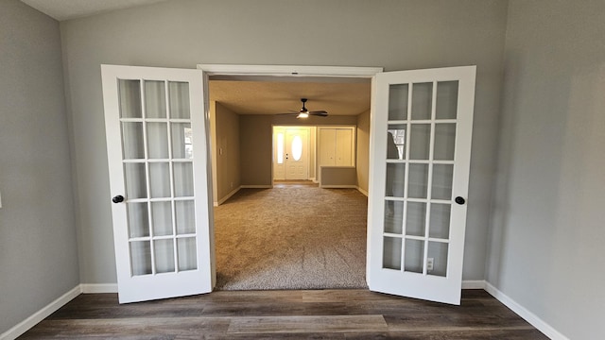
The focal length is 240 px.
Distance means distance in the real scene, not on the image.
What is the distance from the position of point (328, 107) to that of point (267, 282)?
519 cm

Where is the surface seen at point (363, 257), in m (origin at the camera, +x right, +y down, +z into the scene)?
(0.77, 1.10, 3.06)

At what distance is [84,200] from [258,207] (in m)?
3.57

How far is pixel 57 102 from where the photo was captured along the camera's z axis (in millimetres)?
2123

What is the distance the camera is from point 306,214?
502cm

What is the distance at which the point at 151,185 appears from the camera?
2.22 metres

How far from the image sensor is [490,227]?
7.73 ft

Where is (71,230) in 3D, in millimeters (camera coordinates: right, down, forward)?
(-2139, 564, 2252)

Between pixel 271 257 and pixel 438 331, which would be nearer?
pixel 438 331

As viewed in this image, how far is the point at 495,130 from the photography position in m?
2.28

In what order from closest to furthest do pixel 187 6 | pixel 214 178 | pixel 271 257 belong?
pixel 187 6 < pixel 271 257 < pixel 214 178

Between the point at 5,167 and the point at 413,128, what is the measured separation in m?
3.20

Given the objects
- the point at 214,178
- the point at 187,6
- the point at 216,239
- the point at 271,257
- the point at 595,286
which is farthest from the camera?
the point at 214,178

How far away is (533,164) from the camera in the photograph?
1.95 meters

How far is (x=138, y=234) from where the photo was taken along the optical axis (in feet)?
7.38

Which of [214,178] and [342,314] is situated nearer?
[342,314]

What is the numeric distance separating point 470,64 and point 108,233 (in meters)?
3.76

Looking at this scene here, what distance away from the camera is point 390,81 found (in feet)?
7.17

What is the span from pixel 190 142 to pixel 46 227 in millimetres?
1345

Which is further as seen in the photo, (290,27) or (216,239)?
(216,239)

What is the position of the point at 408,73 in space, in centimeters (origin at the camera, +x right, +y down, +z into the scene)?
(94, -85, 214)

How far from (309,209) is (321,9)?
4.03 meters

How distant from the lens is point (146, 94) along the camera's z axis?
2.15m
